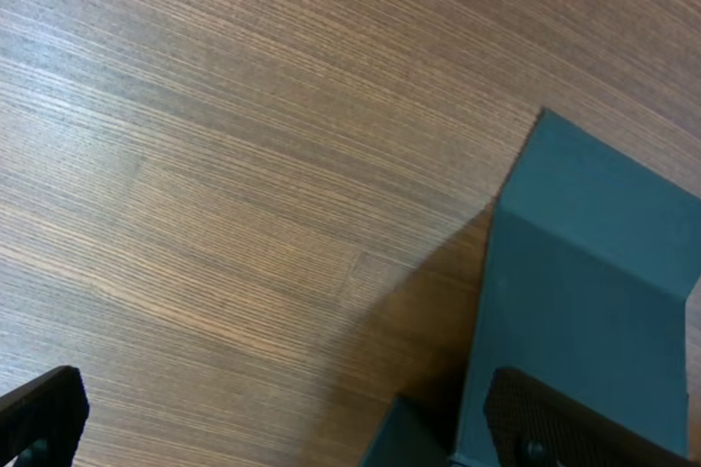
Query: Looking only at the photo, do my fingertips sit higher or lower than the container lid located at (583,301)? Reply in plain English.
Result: In the photo, the fingertips appear lower than the container lid located at (583,301).
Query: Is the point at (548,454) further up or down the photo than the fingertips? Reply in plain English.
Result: The point at (548,454) is further down in the photo.
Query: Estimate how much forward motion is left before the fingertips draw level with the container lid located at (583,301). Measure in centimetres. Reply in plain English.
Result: Counting only the direction the gripper points, the container lid located at (583,301) is ahead of the jaw tips by 19.3 centimeters.
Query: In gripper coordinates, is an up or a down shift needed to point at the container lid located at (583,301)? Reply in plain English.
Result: In the gripper's frame, the vertical direction toward the container lid located at (583,301) is down.
